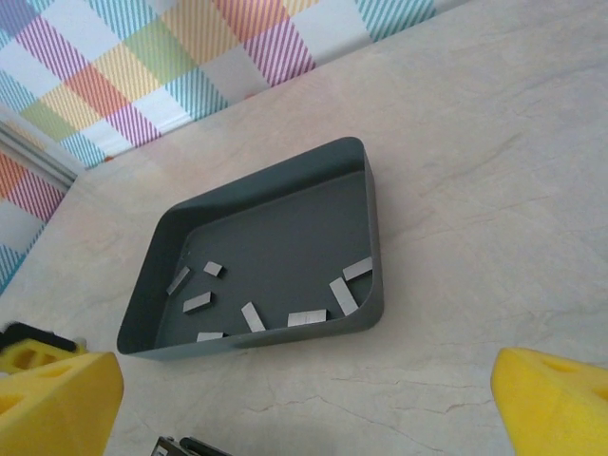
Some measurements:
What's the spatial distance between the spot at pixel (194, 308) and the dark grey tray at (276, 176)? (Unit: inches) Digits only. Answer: 6.4
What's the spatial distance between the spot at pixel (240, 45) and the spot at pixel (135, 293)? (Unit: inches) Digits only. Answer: 15.3
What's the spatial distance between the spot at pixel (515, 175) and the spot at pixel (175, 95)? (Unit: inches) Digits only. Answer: 22.2
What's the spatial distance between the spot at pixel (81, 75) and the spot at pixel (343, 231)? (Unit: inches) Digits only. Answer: 23.4
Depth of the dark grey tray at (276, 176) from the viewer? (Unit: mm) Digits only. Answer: 399
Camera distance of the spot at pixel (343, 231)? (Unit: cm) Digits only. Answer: 34.4
